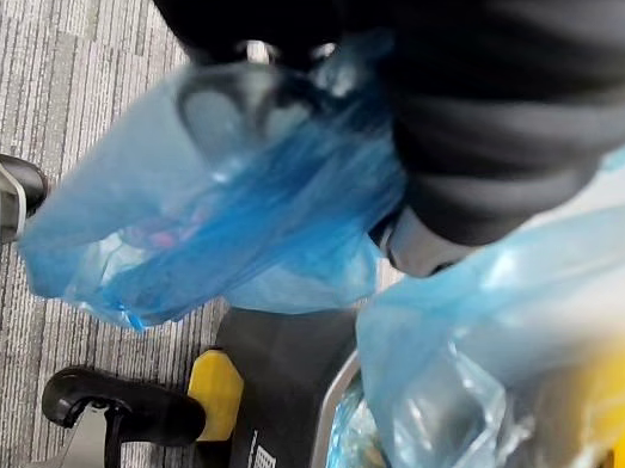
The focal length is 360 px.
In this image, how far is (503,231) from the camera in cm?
6.8

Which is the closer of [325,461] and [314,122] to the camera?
[314,122]

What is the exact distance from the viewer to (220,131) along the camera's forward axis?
8.7 centimetres

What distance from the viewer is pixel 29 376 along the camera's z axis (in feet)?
1.640

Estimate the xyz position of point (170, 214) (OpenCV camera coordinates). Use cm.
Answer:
(-3.9, -0.5, 10.3)

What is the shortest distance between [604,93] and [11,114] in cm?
62.7

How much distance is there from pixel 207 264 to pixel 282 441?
163 mm

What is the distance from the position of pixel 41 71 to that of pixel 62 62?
2.8 cm

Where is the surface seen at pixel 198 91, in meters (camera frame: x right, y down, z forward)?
(-0.026, -0.033, 0.087)

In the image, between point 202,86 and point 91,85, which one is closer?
point 202,86

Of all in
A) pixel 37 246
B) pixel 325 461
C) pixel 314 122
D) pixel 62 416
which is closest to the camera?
pixel 314 122

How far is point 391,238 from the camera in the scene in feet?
0.322

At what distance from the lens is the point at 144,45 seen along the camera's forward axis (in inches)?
21.53

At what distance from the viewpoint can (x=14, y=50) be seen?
493 mm

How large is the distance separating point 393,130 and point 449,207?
18 mm

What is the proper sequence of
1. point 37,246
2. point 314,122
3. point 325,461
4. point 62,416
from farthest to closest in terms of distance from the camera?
point 62,416
point 325,461
point 37,246
point 314,122

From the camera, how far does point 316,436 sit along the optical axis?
7.28 inches

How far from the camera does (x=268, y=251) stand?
0.358 ft

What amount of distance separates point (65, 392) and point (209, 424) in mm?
183

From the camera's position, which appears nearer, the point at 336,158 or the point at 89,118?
the point at 336,158

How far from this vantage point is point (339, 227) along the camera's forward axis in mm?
105

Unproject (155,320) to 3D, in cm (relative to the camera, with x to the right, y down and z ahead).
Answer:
(-6.3, 3.5, 15.1)

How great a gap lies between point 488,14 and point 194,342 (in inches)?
23.69
